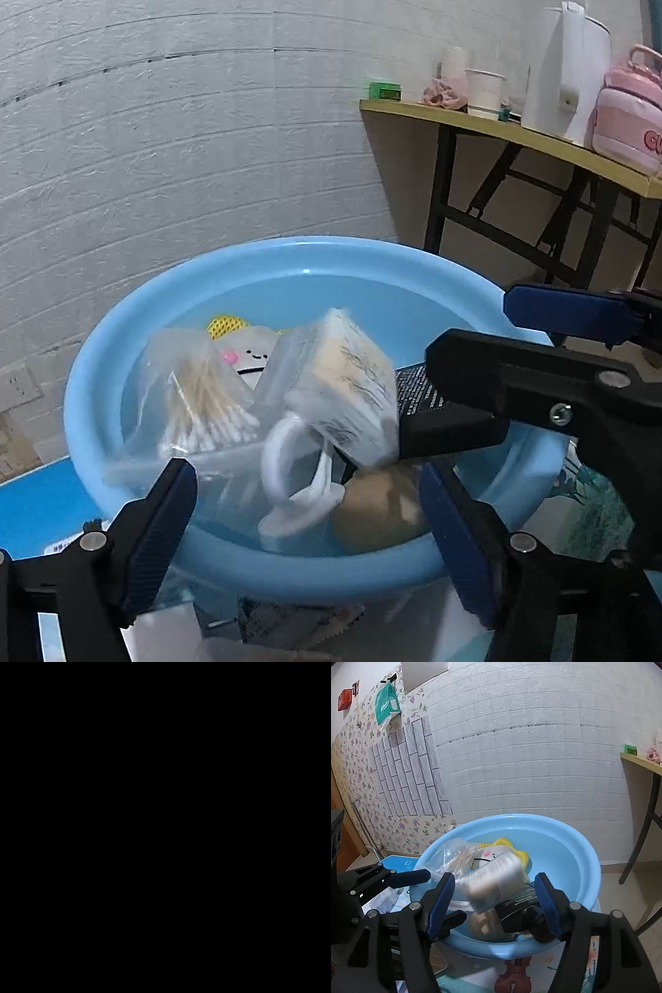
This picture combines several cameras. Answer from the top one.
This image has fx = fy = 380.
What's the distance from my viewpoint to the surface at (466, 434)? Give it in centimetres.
about 14.6 centimetres
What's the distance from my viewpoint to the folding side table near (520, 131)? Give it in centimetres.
about 44.4 centimetres
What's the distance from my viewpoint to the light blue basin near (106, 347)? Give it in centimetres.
about 18.0 centimetres
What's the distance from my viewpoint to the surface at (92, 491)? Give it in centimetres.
about 10.4 centimetres
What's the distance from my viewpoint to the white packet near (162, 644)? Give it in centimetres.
about 11.0 centimetres
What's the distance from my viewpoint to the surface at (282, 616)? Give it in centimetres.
about 12.7 centimetres
